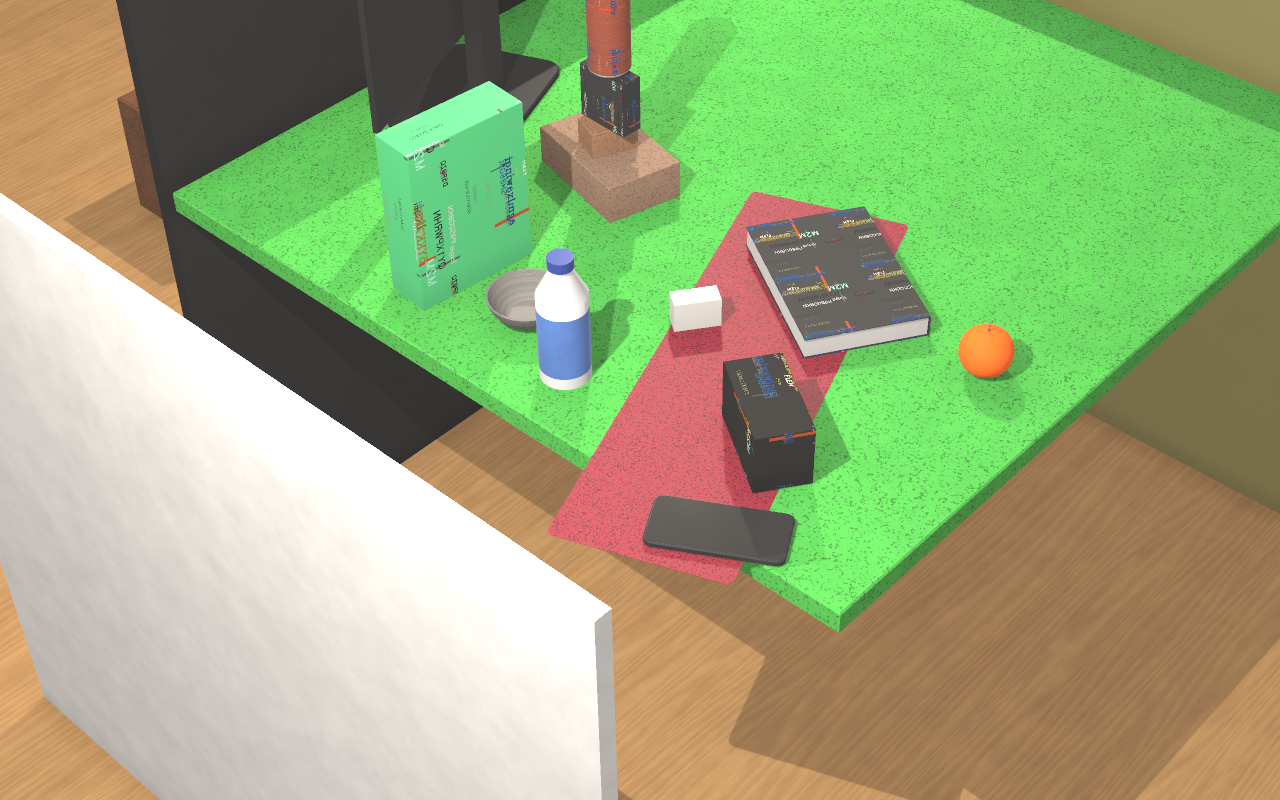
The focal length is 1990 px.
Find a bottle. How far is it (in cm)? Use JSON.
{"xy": [563, 324], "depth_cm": 215.8}
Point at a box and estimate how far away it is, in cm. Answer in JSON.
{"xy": [455, 194], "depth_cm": 226.6}
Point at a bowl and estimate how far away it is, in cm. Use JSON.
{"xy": [515, 297], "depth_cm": 233.3}
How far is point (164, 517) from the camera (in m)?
2.11
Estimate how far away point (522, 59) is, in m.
2.72
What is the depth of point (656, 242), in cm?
242.2
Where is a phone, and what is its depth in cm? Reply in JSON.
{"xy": [719, 530], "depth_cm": 204.1}
